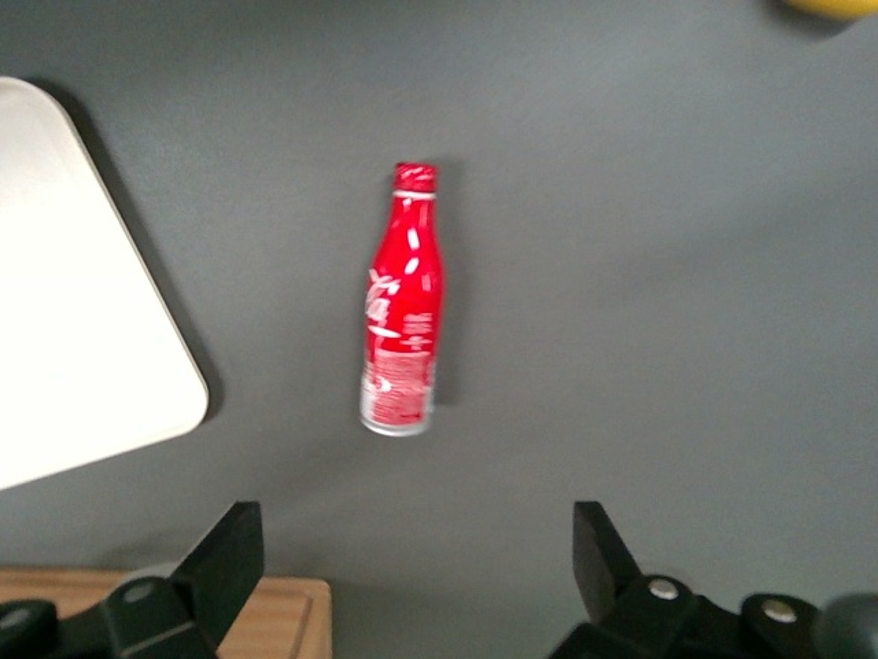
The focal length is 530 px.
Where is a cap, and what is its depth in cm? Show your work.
Location: (416, 177)
Edge pixels: (395, 175), (436, 179)
Apparent size = √((436 − 395)² + (179 − 175)²) = 41 px
Real size ≈ 2.5 cm
Depth = focal length × real size / apparent size = 530 × 2.5 / 41 = 32.3 cm
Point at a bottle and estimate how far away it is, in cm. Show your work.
Location: (404, 287)
Edge pixels: (392, 435), (415, 163)
Apparent size = √((415 − 392)² + (435 − 163)²) = 273 px
Real size ≈ 18.1 cm
Depth = focal length × real size / apparent size = 530 × 18.1 / 273 = 35.1 cm
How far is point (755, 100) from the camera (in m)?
0.342
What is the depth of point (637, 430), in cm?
41.8
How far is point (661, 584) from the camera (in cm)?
9.6
